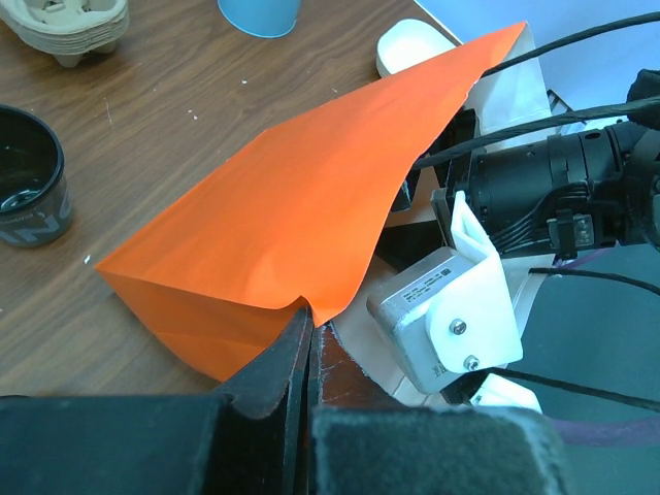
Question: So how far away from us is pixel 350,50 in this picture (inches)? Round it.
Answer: About 23 inches from the camera.

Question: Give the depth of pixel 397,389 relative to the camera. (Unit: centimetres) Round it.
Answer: Close to 40 centimetres.

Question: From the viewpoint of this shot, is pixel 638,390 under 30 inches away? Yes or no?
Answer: Yes

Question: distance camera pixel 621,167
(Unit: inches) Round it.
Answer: 6 inches, roughly.

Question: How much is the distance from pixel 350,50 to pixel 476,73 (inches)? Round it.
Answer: ~18 inches

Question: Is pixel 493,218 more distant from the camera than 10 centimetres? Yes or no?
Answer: Yes

